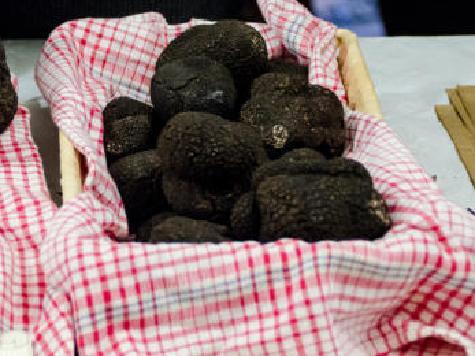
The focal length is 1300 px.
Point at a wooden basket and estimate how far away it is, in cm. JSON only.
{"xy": [352, 92], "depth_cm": 77.7}
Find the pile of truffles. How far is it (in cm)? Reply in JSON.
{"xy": [237, 148], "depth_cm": 66.0}
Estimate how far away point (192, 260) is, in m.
0.60
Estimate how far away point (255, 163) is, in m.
0.67
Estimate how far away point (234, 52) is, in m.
0.74
